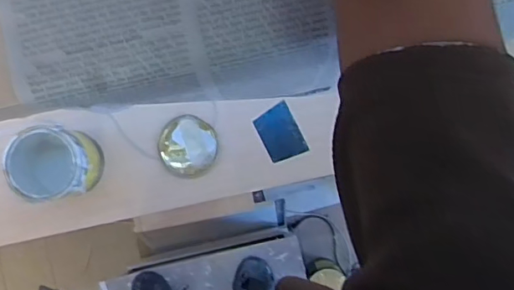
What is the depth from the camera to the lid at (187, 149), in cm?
132.4
